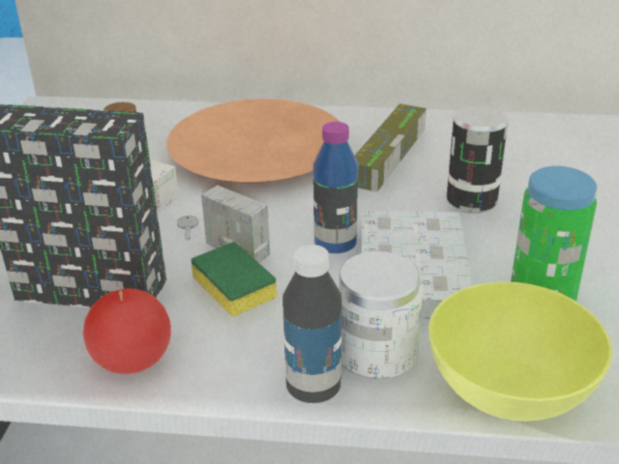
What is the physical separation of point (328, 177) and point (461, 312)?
219 millimetres

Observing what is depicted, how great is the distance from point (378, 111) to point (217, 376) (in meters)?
0.624

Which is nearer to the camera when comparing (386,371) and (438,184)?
(386,371)

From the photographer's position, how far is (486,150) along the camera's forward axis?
99.3 cm

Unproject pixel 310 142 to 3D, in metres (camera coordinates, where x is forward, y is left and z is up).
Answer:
(1.204, -0.002, 0.131)

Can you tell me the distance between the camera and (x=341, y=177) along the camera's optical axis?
3.023 ft

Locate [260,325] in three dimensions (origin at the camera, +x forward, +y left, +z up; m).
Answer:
(0.872, 0.052, -0.099)

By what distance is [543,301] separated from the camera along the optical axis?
32.09 inches

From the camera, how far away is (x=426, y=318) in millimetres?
875

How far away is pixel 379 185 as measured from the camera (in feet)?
3.592

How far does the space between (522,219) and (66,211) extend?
0.463 m

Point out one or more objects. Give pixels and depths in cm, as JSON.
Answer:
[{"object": "bottle", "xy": [312, 328], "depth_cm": 72.5}, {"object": "box", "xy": [389, 145], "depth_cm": 112.6}]

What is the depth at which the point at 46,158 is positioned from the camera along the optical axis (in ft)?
2.621

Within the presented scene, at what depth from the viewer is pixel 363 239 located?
955 millimetres

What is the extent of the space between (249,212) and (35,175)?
0.770 ft

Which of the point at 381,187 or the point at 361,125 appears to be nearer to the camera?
the point at 381,187

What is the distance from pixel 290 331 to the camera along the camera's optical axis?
2.421 ft

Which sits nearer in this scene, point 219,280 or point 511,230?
point 219,280
